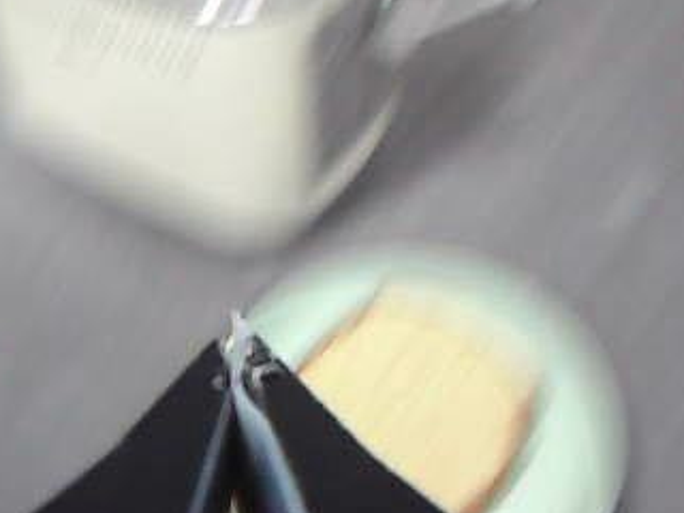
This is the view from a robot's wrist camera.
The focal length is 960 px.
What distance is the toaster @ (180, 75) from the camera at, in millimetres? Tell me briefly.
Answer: The distance between the lens and the toaster @ (180, 75) is 484 millimetres.
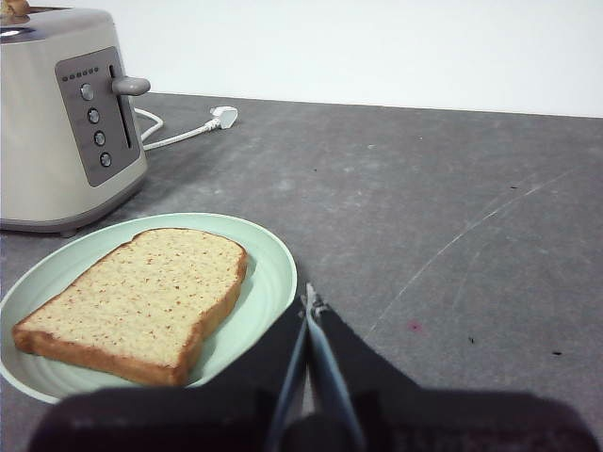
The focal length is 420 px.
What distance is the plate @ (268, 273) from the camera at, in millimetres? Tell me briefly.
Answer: The distance between the lens and the plate @ (268, 273) is 340 millimetres.
